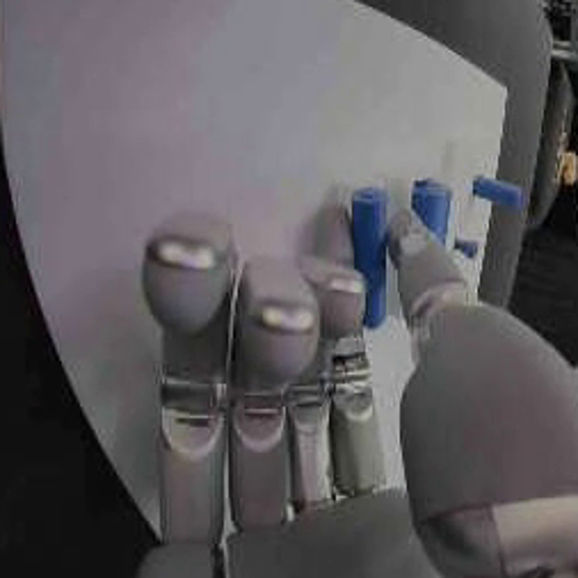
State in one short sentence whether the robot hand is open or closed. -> The hand is partly closed, with its thumb and a finger around a blue peg.
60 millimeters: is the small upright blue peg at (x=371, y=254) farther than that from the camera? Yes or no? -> Yes.
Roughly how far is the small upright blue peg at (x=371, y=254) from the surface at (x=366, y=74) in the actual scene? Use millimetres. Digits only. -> 70
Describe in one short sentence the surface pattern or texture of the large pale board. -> The board looks smooth and plain, with no visible pattern.
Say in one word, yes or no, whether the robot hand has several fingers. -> Yes
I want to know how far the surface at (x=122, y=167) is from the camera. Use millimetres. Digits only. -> 84
